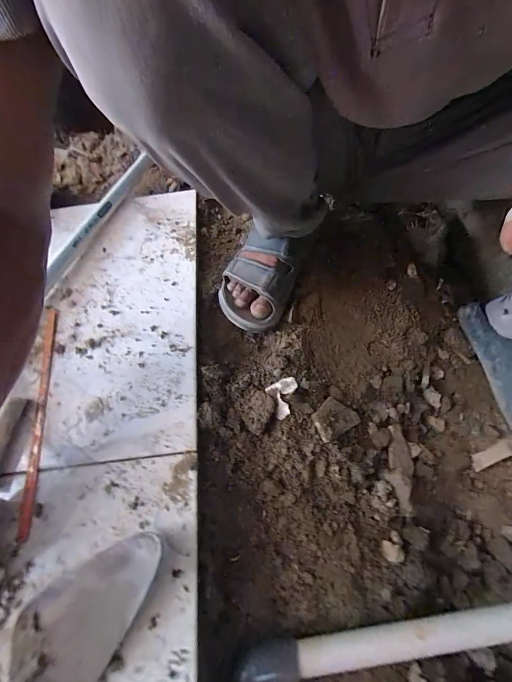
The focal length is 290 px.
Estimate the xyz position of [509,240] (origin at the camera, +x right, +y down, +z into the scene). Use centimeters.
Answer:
(15.5, -6.2, 17.5)

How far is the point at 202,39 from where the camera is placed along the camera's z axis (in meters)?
0.130

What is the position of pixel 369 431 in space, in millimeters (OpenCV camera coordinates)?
(156, 125, 392)

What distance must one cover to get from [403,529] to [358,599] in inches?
3.95

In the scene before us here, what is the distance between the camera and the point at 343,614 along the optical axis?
0.315 meters

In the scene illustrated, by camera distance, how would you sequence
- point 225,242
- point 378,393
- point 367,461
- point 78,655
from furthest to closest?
1. point 225,242
2. point 378,393
3. point 367,461
4. point 78,655

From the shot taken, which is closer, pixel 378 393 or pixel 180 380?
pixel 180 380

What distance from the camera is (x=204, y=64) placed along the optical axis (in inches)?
5.45

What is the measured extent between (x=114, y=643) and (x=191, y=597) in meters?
0.070

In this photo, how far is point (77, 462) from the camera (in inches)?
13.13

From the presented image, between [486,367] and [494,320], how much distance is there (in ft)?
0.261

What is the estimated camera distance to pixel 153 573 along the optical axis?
0.271 metres

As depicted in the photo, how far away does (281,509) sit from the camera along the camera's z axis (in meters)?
0.345

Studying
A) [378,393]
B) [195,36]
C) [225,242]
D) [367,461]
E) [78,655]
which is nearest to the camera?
[195,36]

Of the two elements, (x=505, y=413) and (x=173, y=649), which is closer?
(x=173, y=649)

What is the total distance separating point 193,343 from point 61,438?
0.195 m

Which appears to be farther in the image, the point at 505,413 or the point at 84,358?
the point at 505,413

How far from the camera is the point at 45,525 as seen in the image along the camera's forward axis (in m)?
0.302

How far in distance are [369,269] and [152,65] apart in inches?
18.21

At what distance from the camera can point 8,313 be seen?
253mm

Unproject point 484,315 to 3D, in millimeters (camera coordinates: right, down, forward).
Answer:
(396, -44, 495)

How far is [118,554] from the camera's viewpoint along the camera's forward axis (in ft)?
0.916

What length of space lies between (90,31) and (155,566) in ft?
1.259
